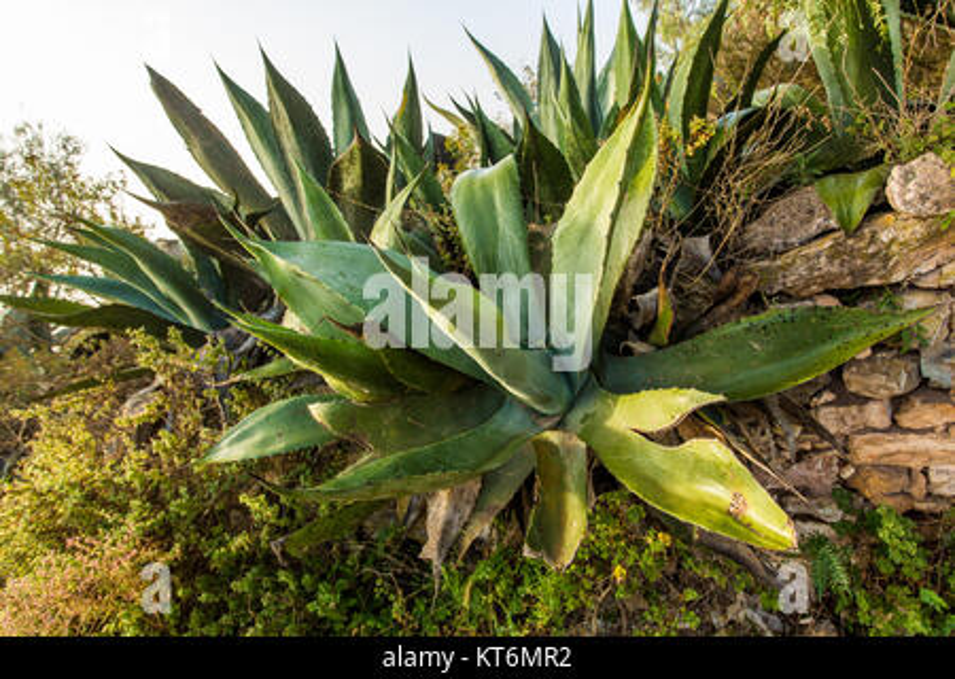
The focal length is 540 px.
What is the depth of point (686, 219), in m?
1.512
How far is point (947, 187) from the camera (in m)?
1.198
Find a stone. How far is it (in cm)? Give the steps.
Location: (788, 223)
Edges: (743, 242), (826, 206)
Size in pixels = sqrt((826 - 743)^2 + (242 - 206)^2) = 90 px
True size ≈ 23.8 cm
Distance from the camera = focal length * true size / size in pixels = 540 * 23.8 / 90 = 142.8 cm
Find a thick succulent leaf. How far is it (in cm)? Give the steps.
Location: (756, 351)
Edges: (603, 385), (926, 312)
Size in pixels = sqrt((926 - 603)^2 + (385 - 312)^2) = 331 px
True size ≈ 64.1 cm
Distance from the camera = focal length * true size / size in pixels = 540 * 64.1 / 331 = 104.6 cm
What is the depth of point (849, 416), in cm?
140.3
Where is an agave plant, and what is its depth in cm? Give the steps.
Location: (525, 382)
Edges: (238, 325), (913, 319)
Size in pixels = sqrt((913 - 238)^2 + (325 - 319)^2) = 675 px
True size ≈ 132.8 cm
Distance from the camera = focal length * true size / size in pixels = 540 * 132.8 / 675 = 106.2 cm
